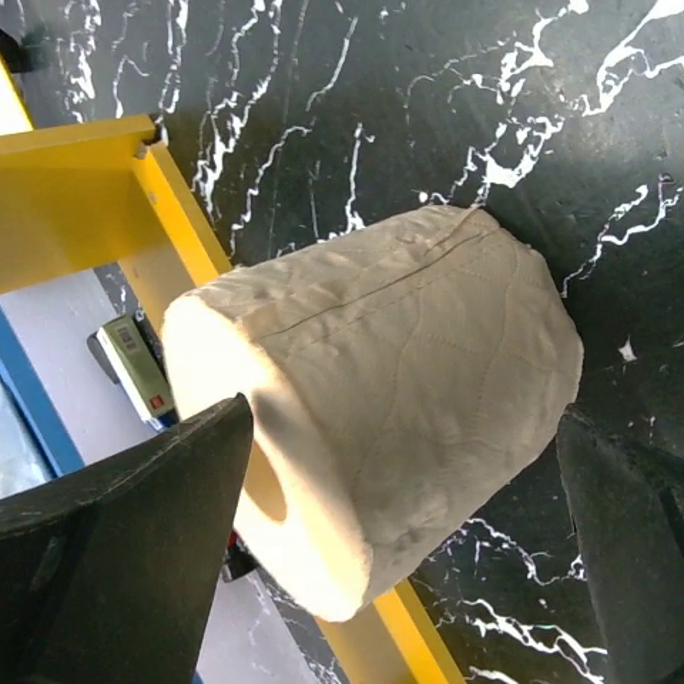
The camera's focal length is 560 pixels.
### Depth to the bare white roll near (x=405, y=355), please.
The bare white roll is at a depth of 14.9cm.

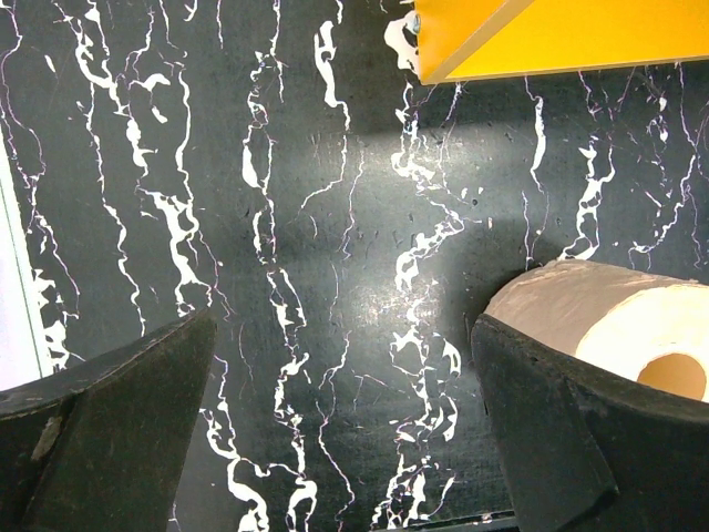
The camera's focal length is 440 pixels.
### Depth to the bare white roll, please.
The bare white roll is at a depth of 20.9cm.

